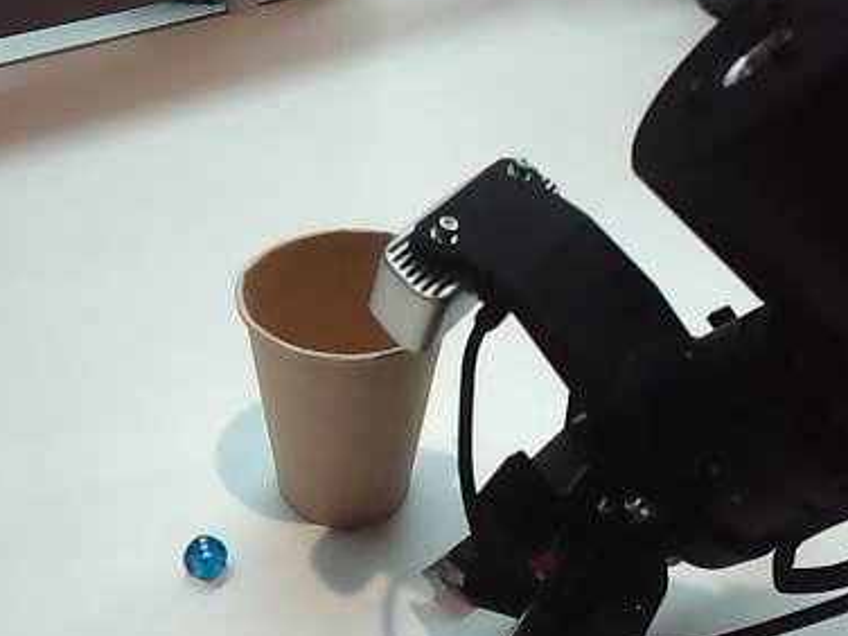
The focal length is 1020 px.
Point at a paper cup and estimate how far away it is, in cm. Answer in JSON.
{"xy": [346, 393], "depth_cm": 33.0}
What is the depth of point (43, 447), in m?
0.41
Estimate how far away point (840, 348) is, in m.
0.21
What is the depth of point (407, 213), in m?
0.55
